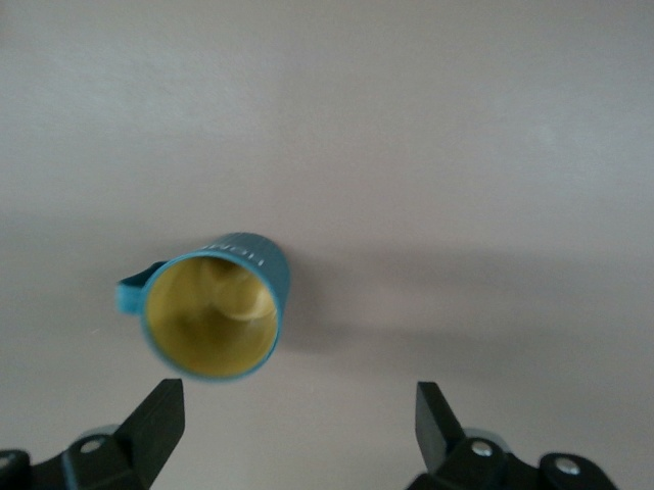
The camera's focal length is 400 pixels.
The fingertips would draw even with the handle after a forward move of 9 centimetres.
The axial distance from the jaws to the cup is 16 centimetres.
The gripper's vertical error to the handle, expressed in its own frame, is 2 centimetres up.
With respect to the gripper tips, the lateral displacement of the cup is 9 centimetres left.
